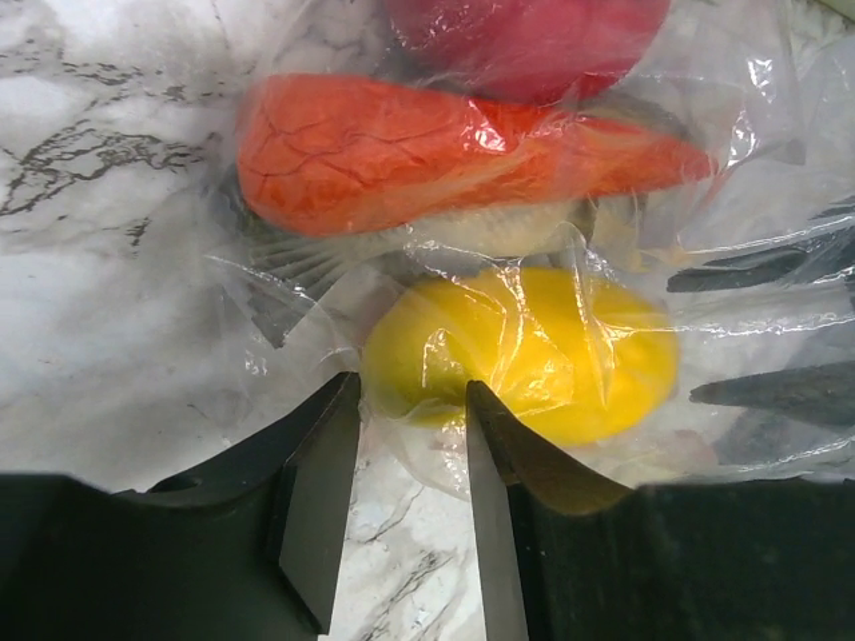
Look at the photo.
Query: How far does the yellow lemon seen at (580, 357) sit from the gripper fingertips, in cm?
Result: approximately 5.4 cm
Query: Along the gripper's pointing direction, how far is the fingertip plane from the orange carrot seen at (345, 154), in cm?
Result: approximately 2.4 cm
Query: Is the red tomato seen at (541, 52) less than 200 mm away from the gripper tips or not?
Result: yes
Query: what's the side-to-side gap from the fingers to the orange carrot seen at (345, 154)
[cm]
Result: left 1.3 cm
